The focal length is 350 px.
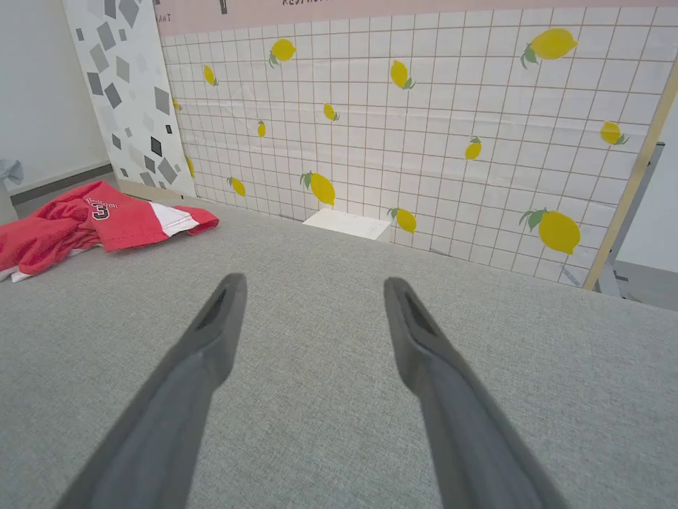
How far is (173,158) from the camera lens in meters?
1.239

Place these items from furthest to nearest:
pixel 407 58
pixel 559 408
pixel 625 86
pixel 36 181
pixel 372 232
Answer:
1. pixel 36 181
2. pixel 372 232
3. pixel 407 58
4. pixel 625 86
5. pixel 559 408

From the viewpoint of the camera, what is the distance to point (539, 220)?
780mm

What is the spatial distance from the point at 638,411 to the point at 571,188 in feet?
2.006

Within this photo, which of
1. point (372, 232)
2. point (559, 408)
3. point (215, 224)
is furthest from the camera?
point (372, 232)

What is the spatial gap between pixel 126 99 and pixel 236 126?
536 millimetres

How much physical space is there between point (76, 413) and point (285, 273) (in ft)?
0.678

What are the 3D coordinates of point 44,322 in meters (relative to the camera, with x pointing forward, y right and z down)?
(0.292, -0.271, 0.063)

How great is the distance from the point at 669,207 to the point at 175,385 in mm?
1068

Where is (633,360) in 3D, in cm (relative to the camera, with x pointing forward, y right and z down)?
(26.6, 21.1, 7.6)

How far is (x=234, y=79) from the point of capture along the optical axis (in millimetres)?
960

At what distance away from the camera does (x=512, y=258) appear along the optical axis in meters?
0.844

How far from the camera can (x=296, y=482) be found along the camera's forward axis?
186 mm

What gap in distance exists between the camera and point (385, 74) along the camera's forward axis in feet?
2.570

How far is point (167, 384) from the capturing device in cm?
6.7

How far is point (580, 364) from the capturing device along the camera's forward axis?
0.859 ft

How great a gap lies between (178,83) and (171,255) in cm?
92.3

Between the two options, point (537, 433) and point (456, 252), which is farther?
point (456, 252)

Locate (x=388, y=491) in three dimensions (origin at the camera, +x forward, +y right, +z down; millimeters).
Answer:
(184, 26, 123)

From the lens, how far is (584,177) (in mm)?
708

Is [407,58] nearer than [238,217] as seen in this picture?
No

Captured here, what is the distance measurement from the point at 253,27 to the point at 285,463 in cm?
98.3

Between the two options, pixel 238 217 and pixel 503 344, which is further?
pixel 238 217
